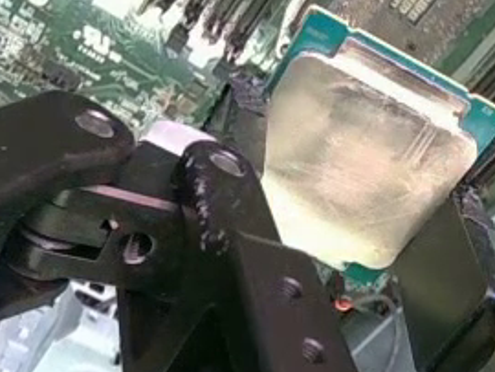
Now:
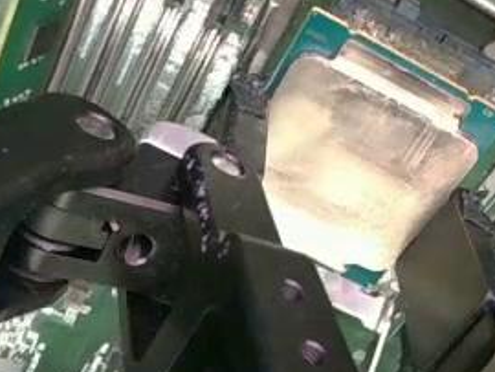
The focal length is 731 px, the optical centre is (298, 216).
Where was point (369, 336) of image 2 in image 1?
hidden
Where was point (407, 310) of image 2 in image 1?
on the gripper
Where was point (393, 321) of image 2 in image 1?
hidden
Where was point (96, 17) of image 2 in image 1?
out of view
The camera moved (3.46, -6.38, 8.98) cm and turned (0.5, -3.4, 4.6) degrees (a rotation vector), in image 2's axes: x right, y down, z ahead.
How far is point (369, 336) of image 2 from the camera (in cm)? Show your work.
Same point in image 1: hidden, so can't triangulate
Estimated depth ≈ 22.6 cm
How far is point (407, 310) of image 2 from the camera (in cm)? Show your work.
Same point in image 1: it moves with the camera, so can't triangulate
Estimated depth ≈ 14.6 cm
